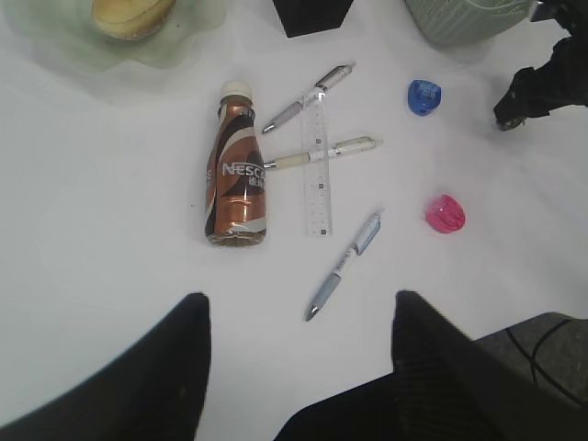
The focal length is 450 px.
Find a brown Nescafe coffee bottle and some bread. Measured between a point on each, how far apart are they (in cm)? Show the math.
Brown Nescafe coffee bottle: pixel (235, 174), depth: about 41.3 cm
Bread: pixel (131, 20), depth: about 43.4 cm
Difference in the image plane: about 17.9 cm
Depth difference = 43.4 - 41.3 = 2.1 cm
Straight-line distance = sqrt(difference in the image plane^2 + depth difference^2) = sqrt(17.9^2 + 2.1^2) = 18.0 cm
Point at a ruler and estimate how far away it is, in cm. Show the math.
Pixel: (315, 140)
Edges: (312, 90), (319, 235)
Span in the image = sqrt((319 - 312)^2 + (235 - 90)^2) = 145 px
Physical span: about 16.4 cm
Depth = focal length * physical span / span in the image = 450 * 16.4 / 145 = 50.9 cm
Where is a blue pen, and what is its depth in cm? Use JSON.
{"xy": [370, 229], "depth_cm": 48.3}
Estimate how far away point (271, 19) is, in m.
0.532
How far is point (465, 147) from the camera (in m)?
0.547
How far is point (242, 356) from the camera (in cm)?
42.6
